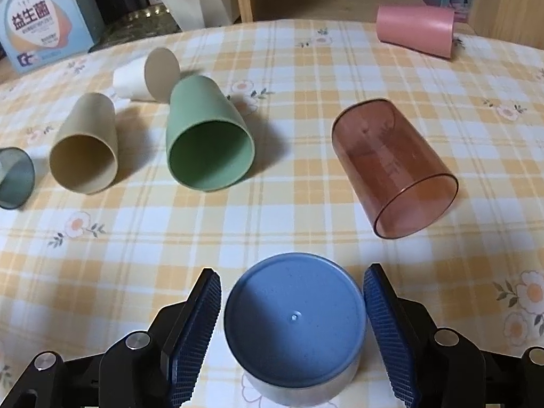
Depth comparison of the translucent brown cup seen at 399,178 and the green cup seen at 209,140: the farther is the green cup.
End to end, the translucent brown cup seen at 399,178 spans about 10.8 cm.
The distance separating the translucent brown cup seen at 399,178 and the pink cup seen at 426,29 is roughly 28.5 cm.
